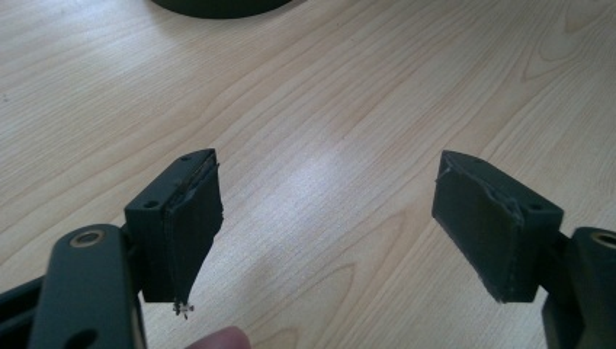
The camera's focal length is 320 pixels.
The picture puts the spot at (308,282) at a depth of 147 mm.
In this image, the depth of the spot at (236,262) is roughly 149 mm.
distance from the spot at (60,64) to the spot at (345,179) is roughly 193 mm
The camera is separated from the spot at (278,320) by 139 mm.
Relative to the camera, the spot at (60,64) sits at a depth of 198 mm.
